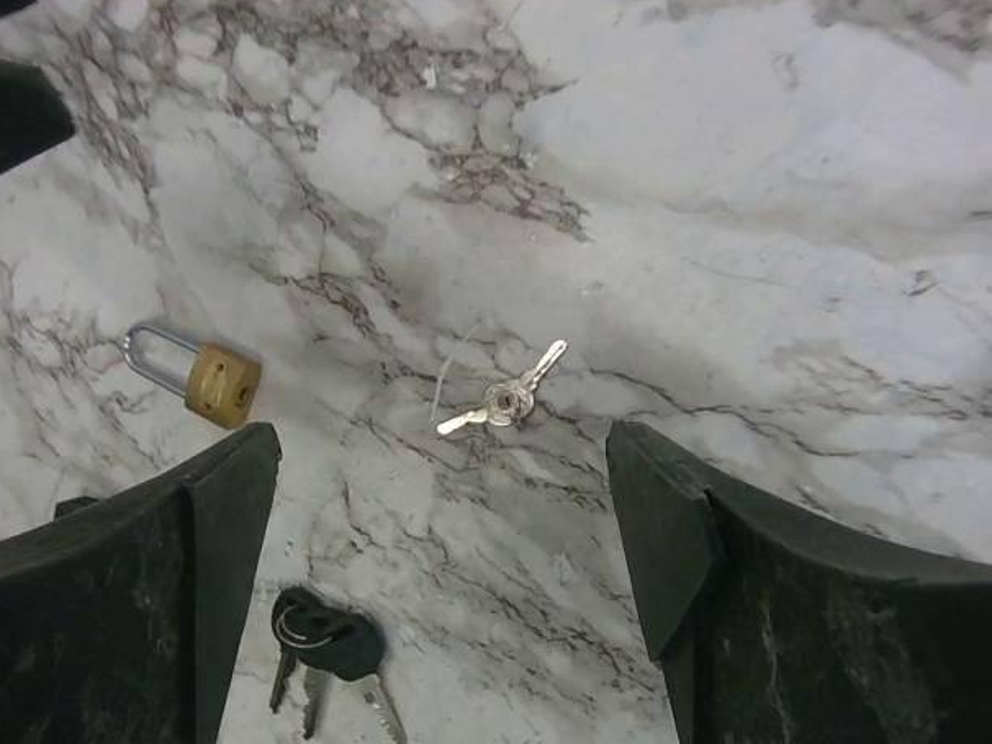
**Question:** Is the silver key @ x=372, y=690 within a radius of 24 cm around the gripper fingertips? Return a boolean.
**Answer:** true

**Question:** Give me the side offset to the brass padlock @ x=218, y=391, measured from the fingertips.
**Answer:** left by 9.7 cm

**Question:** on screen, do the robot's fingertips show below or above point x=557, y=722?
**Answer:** above

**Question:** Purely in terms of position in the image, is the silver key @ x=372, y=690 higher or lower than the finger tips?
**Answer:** lower

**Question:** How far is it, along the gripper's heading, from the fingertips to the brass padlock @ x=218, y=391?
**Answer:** 7.8 cm

